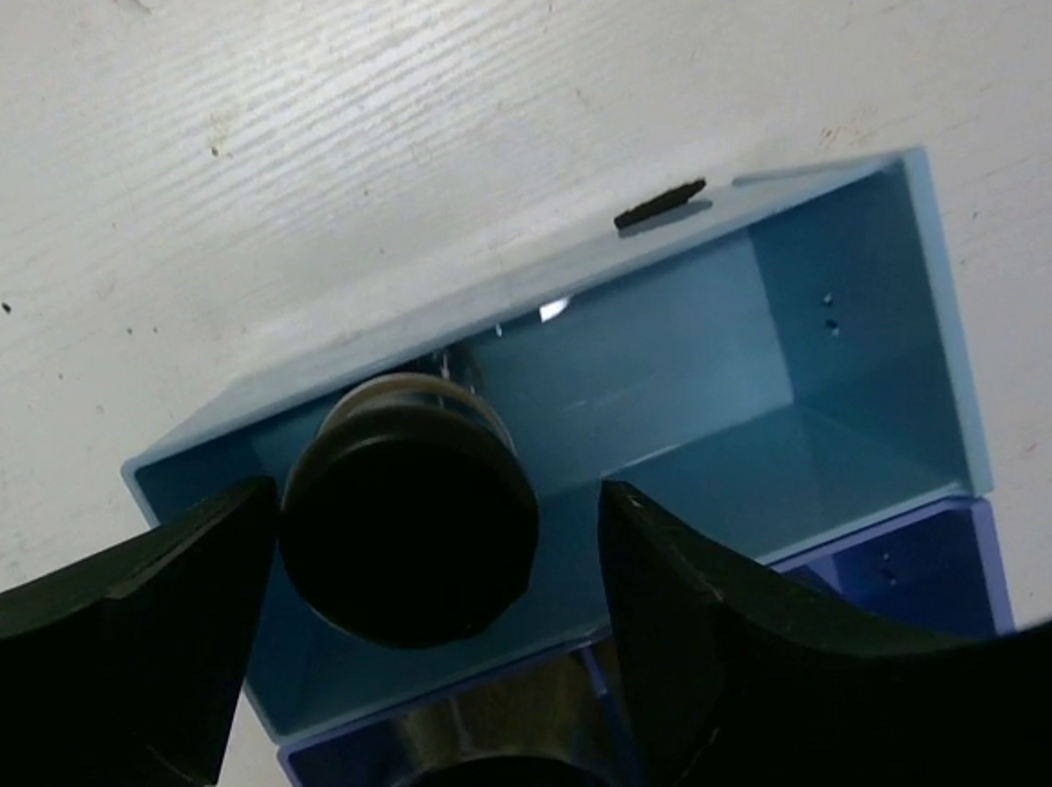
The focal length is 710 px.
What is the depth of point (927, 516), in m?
0.154
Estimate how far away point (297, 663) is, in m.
0.180
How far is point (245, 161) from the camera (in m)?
0.196
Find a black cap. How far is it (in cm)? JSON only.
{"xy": [410, 507], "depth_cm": 12.0}
